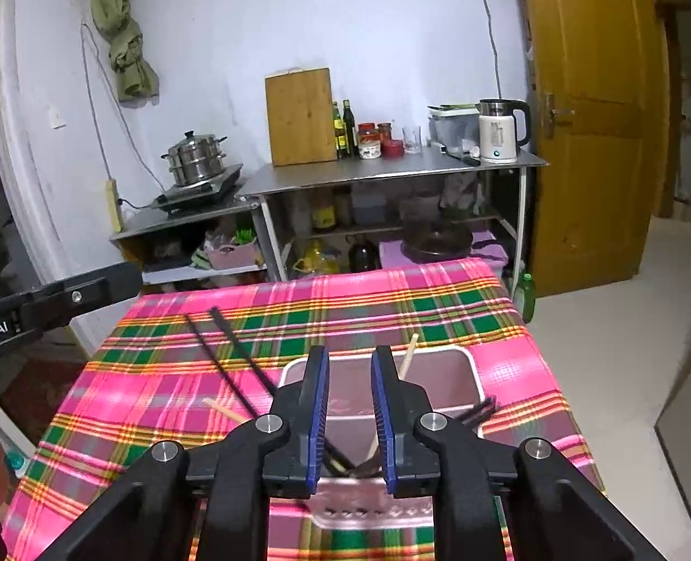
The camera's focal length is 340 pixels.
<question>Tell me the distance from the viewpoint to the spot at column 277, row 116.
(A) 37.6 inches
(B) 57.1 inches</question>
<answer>B</answer>
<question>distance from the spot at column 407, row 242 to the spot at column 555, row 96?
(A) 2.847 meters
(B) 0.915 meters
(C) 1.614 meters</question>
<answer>B</answer>
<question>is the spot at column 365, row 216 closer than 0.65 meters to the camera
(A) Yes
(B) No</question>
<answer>B</answer>
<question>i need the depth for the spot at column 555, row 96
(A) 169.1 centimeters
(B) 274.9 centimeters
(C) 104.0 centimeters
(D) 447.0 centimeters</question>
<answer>C</answer>
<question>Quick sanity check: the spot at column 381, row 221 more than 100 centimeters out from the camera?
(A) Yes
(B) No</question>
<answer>A</answer>
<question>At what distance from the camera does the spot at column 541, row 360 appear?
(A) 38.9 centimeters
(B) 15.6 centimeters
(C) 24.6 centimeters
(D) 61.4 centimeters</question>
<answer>A</answer>
